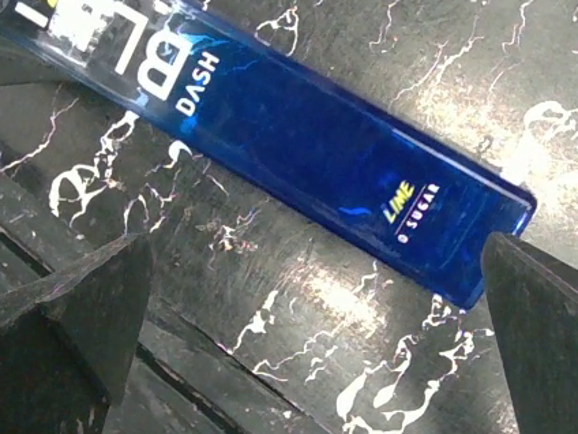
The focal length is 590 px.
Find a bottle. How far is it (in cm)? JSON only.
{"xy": [292, 133], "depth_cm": 26.9}
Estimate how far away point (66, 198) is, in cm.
34.9
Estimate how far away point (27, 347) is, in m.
0.087
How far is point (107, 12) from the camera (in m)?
0.279
